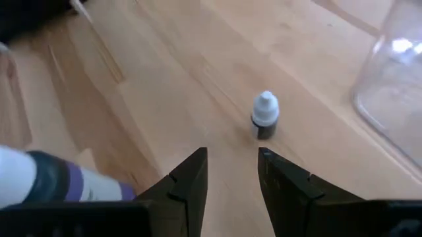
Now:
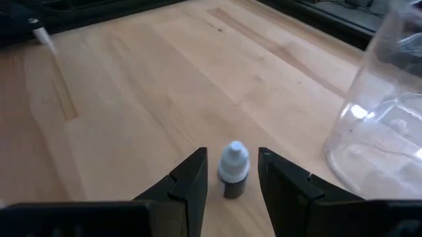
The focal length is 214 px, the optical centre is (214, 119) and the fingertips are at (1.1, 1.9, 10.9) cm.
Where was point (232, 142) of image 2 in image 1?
[264, 92]
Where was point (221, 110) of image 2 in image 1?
[252, 63]
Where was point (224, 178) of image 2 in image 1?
[256, 122]
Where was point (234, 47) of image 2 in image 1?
out of view
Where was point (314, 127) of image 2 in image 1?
[342, 72]
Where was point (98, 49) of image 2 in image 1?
[129, 12]
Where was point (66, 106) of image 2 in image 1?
[113, 70]
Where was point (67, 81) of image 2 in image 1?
[109, 47]
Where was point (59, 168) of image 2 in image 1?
[124, 125]
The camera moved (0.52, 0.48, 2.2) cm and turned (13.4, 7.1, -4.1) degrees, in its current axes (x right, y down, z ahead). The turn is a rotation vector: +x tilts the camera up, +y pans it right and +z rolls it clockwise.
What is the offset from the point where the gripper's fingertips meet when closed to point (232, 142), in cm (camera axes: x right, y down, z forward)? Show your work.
Same point in image 1: (264, 92)
Lens distortion: small
Corrected for the turn = (264, 92) rotated by (-13.4, -7.1, 4.1) degrees = (237, 145)
Shift in x = 237 − 232 = 5 px, too small to triangulate
Estimated depth ≈ 11.1 cm
Right of the camera = (x − centre x) × depth / focal length = (232 − 214) × 11.1 / 214 = 0.9 cm
Down from the camera = (y − centre y) × depth / focal length = (142 − 119) × 11.1 / 214 = 1.2 cm
From the fingertips = (right, down, depth) − fingertips = (0.9, 1.2, 11.1) − (1.1, 1.9, 10.9) = (-0.2, -0.7, 0.2) cm
Is that point where the fingertips would close? yes
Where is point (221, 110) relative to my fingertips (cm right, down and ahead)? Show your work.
Same point in image 1: (252, 63)
Lens distortion: small
Corrected for the turn = (252, 63) rotated by (-13.4, -7.1, 4.1) degrees = (226, 116)
Shift in y = 116 − 110 = 6 px, too small to triangulate
Estimated depth ≈ 19.2 cm
Right of the camera = (x − centre x) × depth / focal length = (221 − 214) × 19.2 / 214 = 0.6 cm
Down from the camera = (y − centre y) × depth / focal length = (110 − 119) × 19.2 / 214 = -0.8 cm
From the fingertips = (right, down, depth) − fingertips = (0.6, -0.8, 19.2) − (1.1, 1.9, 10.9) = (-0.5, -2.7, 8.3) cm
Is that point where the fingertips would close? no
